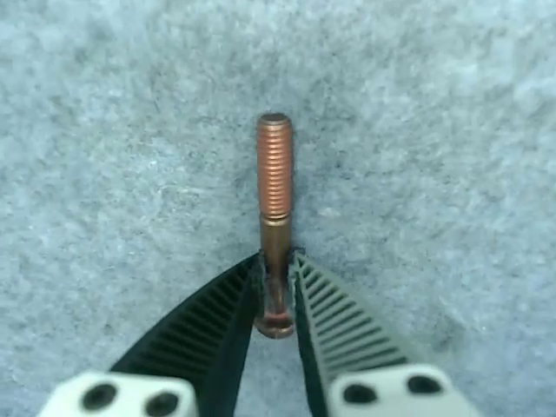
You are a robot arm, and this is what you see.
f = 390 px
- Determine whether the bolt seen at (274, 186) is located at a distance greater than 20 cm from the camera.
[1] Yes
[2] No
- 2
- Give the depth of point (22, 283) relative to the camera.
[1] 15 cm
[2] 29 cm
[3] 8 cm
- 1
- Say which is more distant from the camera: point (552, 386) or point (261, 194).
[1] point (552, 386)
[2] point (261, 194)
- 1
- What's the depth to point (460, 203)?
[1] 6 cm
[2] 11 cm
- 2
- How much distance separates the camera from point (111, 151)?
[1] 8 cm
[2] 18 cm
[3] 12 cm
- 3
